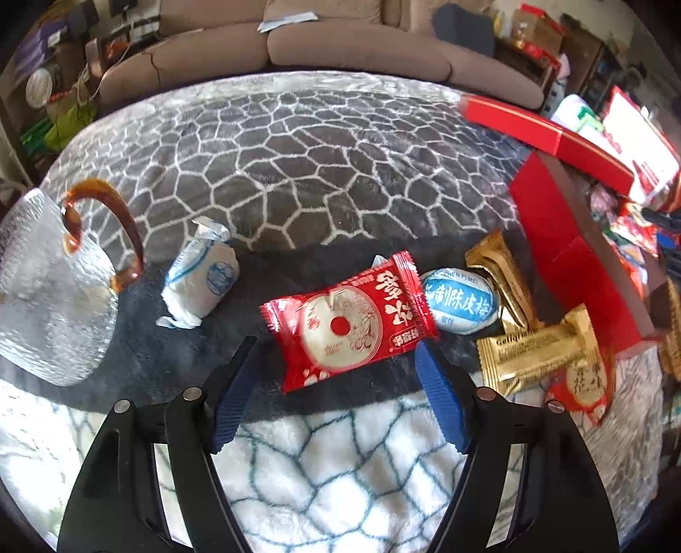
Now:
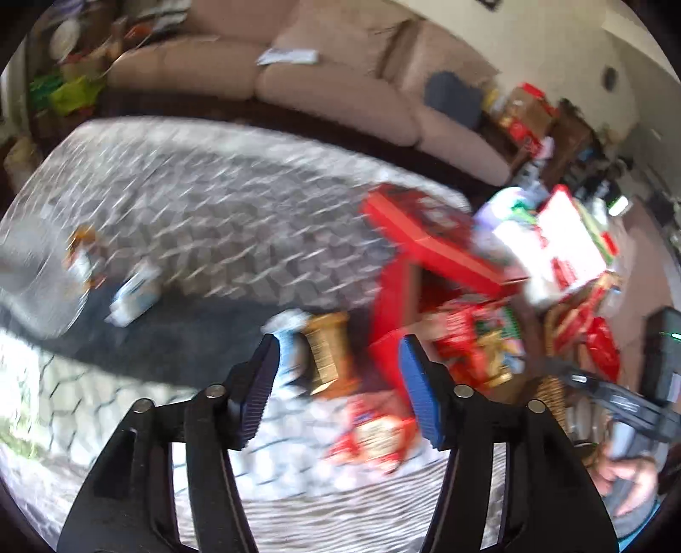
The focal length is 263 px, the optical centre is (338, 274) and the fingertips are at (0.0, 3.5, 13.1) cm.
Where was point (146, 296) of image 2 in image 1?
[219, 269]
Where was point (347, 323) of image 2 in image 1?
[507, 248]
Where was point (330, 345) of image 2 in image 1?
[508, 274]
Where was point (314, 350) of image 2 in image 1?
[498, 282]
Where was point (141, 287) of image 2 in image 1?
[207, 256]
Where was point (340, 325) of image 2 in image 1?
[507, 249]
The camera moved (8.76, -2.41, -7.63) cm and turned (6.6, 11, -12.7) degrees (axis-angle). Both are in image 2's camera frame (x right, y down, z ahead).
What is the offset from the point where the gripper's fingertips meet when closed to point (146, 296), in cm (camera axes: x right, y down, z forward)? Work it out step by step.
Same point in image 1: (219, 269)
Lens distortion: too large to triangulate
Estimated depth ≈ 18.5 cm
Right of the camera ≈ -16.9 cm
Down from the camera ≈ 1.9 cm
From the fingertips = (right, down, depth) − fingertips = (-16.9, 1.9, 18.5) − (0.0, 3.5, 13.1) = (-16.9, -1.6, 5.4) cm
Between the fingers? no
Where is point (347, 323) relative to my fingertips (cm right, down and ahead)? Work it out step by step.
Same point in image 1: (507, 248)
Lens distortion: too large to triangulate
Estimated depth ≈ 27.7 cm
Right of the camera = (x − centre x) × depth ÷ focal length = (347 − 338) × 27.7 ÷ 263 = 0.9 cm
Down from the camera = (y − centre y) × depth ÷ focal length = (323 − 274) × 27.7 ÷ 263 = 5.2 cm
From the fingertips = (right, down, depth) − fingertips = (0.9, 5.2, 27.7) − (0.0, 3.5, 13.1) = (0.9, 1.7, 14.6) cm
Between the fingers? no
